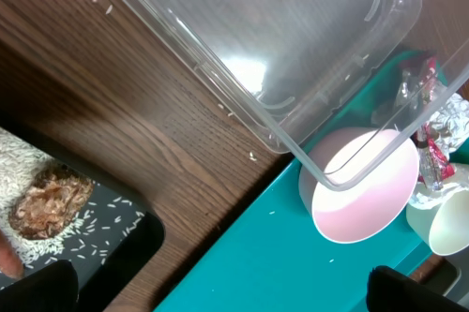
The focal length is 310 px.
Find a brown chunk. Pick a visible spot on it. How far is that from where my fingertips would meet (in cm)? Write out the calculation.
Where the fingertips would meet: at (220, 277), depth: about 9.5 cm
Brown chunk: at (54, 198), depth: about 21.8 cm
Ahead = object depth - fingertip depth = 21.8 - 9.5 = 12.3 cm
Right of the fingertips: about -12.0 cm
Down from the fingertips: about -1.3 cm
Distance = sqrt(ahead^2 + right^2 + down^2) = sqrt(12.3^2 + (-12.0)^2 + (-1.3)^2) = 17.2 cm
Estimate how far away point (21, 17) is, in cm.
19.0
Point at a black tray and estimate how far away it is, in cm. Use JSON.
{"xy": [135, 244], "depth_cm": 27.1}
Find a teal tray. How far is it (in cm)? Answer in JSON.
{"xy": [273, 285], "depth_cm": 37.1}
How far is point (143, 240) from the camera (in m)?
0.269
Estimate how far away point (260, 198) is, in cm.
29.8
